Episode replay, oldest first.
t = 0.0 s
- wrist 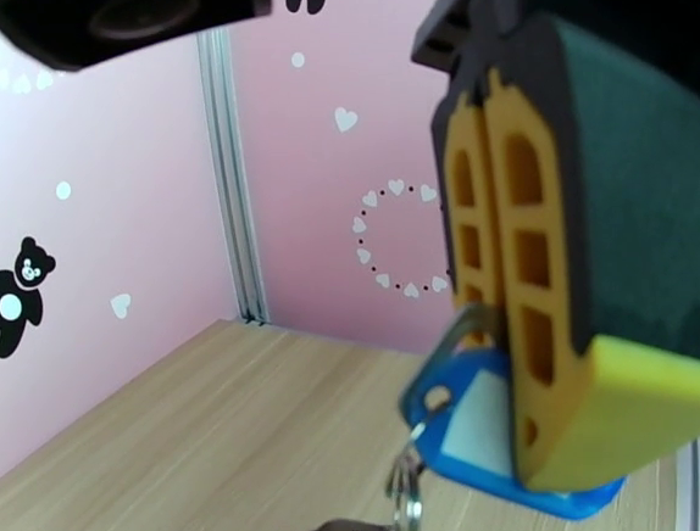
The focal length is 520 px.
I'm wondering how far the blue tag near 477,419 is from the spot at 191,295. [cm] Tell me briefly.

roughly 75.3 cm

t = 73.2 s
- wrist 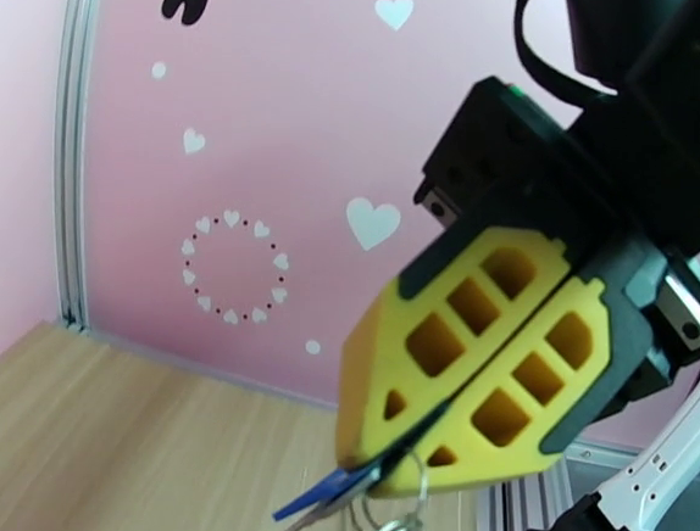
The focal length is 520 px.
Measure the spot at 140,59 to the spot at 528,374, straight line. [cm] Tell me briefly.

70.1 cm

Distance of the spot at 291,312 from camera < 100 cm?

Yes

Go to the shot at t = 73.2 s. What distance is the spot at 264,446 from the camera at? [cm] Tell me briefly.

I'd say 58.1 cm.

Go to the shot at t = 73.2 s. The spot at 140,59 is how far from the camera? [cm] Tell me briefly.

It's roughly 63.0 cm from the lens.

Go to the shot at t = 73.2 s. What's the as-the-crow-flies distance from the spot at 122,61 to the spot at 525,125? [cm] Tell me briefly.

Close to 68.9 cm.

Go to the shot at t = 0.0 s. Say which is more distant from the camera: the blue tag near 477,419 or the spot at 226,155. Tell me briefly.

The spot at 226,155 is further.

